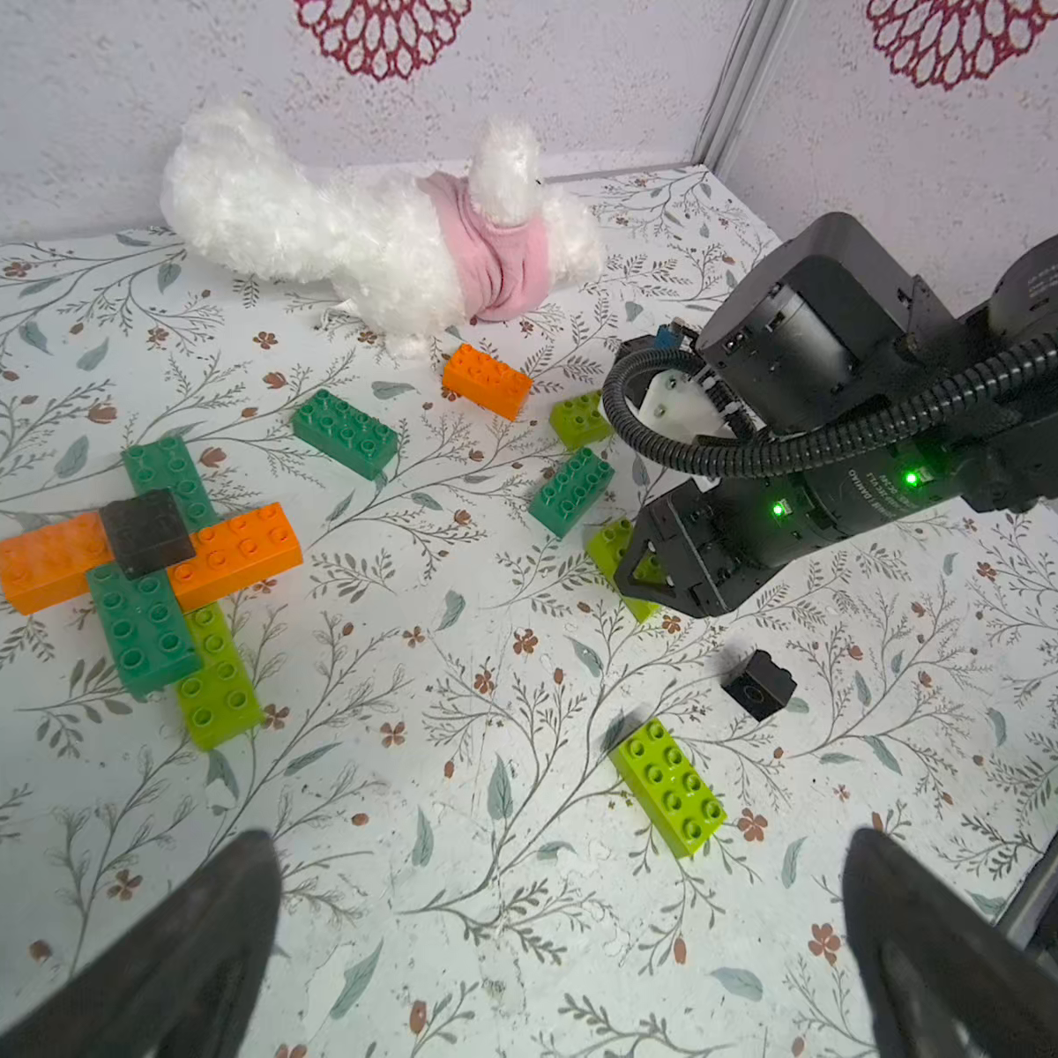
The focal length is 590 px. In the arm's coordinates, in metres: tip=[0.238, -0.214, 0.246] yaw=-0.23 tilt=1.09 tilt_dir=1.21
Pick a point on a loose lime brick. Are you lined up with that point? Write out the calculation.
Loose lime brick: pixel (666, 787)
Going straight down, the gripper lands at: (450, 927)
Gap right in the picture ≈ 0.112 m
Gap up in the picture ≈ 0.063 m
Picture right, in the arm's axes = (cos(yaw), sin(yaw)) = (cos(-0.23), sin(-0.23)) = (0.974, -0.228)
Picture up, in the arm's axes = (-sin(yaw), cos(yaw)) = (0.228, 0.974)
Move = gap right · picture right + gap up · picture up = 0.112 · (0.974, -0.228) + 0.063 · (0.228, 0.974) = (0.123, 0.036) m
Goal = tip + move = (0.238, -0.214) + (0.123, 0.036) = (0.361, -0.178) m
Distance to move = √(0.123² + 0.036²) = 0.128 m
Lined up (within 0.02 m)? 0.128 ≥ 0.02, so no
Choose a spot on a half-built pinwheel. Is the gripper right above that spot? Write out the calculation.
Half-built pinwheel: pixel (146, 569)
Going straight down, the gripper lands at: (450, 927)
Gap right in the picture ≈ -0.173 m
Gap up in the picture ≈ 0.142 m
Picture right, in the arm's axes = (cos(yaw), sin(yaw)) = (cos(-0.23), sin(-0.23)) = (0.974, -0.228)
Picture up, in the arm's axes = (-sin(yaw), cos(yaw)) = (0.228, 0.974)
Move = gap right · picture right + gap up · picture up = -0.173 · (0.974, -0.228) + 0.142 · (0.228, 0.974) = (-0.136, 0.178) m
Goal = tip + move = (0.238, -0.214) + (-0.136, 0.178) = (0.102, -0.036) m
Distance to move = √((-0.136)² + 0.178²) = 0.224 m
Lined up (within 0.02 m)? 0.224 ≥ 0.02, so no
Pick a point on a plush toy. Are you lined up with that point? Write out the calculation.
Plush toy: pixel (370, 239)
Going straight down, the gripper lands at: (450, 927)
Gap right in the picture ≈ -0.102 m
Gap up in the picture ≈ 0.355 m
Picture right, in the arm's axes = (cos(yaw), sin(yaw)) = (cos(-0.23), sin(-0.23)) = (0.974, -0.228)
Picture up, in the arm's axes = (-sin(yaw), cos(yaw)) = (0.228, 0.974)
Move = gap right · picture right + gap up · picture up = -0.102 · (0.974, -0.228) + 0.355 · (0.228, 0.974) = (-0.018, 0.369) m
Goal = tip + move = (0.238, -0.214) + (-0.018, 0.369) = (0.220, 0.155) m
Distance to move = √((-0.018)² + 0.369²) = 0.369 m
Lined up (within 0.02 m)? 0.369 ≥ 0.02, so no
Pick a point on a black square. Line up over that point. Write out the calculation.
Black square: pixel (758, 685)
Going straight down, the gripper lands at: (450, 927)
Gap right in the picture ≈ 0.178 m
Gap up in the picture ≈ 0.123 m
Picture right, in the arm's axes = (cos(yaw), sin(yaw)) = (cos(-0.23), sin(-0.23)) = (0.974, -0.228)
Picture up, in the arm's axes = (-sin(yaw), cos(yaw)) = (0.228, 0.974)
Move = gap right · picture right + gap up · picture up = 0.178 · (0.974, -0.228) + 0.123 · (0.228, 0.974) = (0.201, 0.079) m
Goal = tip + move = (0.238, -0.214) + (0.201, 0.079) = (0.439, -0.135) m
Distance to move = √(0.201² + 0.079²) = 0.216 m
Lined up already (within 0.02 m)? 0.216 ≥ 0.02, so no
